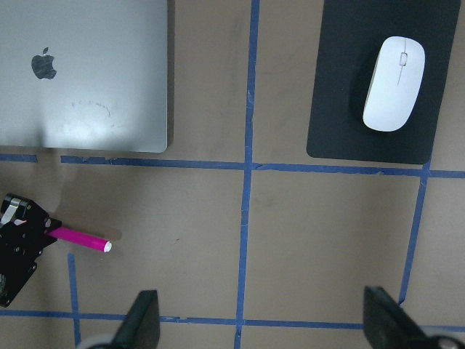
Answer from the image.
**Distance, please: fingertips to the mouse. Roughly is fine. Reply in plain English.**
roughly 343 mm

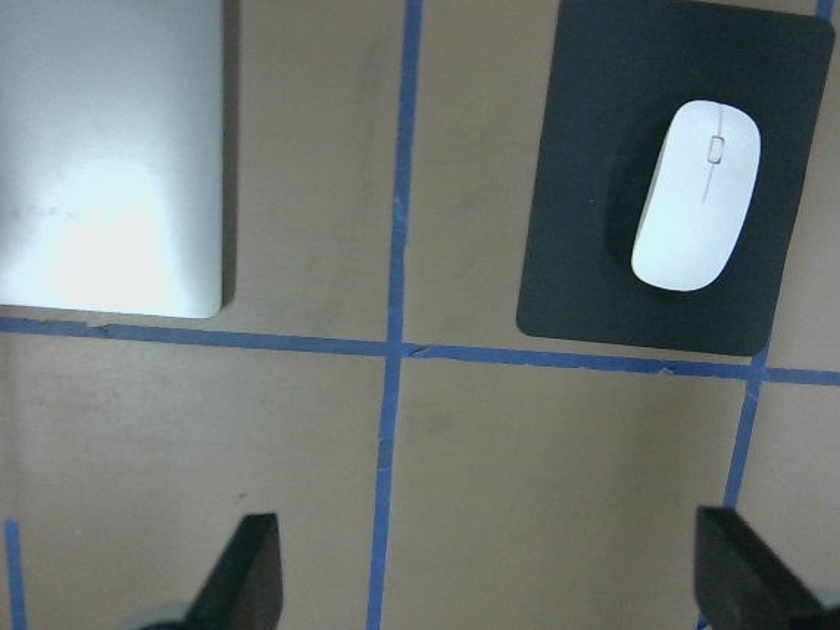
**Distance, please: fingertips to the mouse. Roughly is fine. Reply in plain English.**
roughly 292 mm

